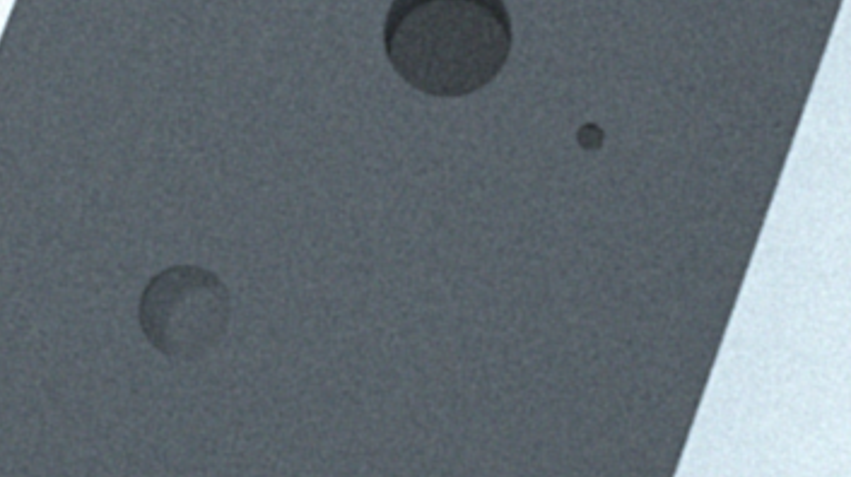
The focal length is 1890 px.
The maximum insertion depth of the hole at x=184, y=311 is 0.3 cm.
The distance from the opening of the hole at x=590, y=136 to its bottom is 0.5 cm.
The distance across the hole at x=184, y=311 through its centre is 1.5 cm.
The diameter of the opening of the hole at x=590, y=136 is 0.5 cm.
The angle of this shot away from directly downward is 5°.
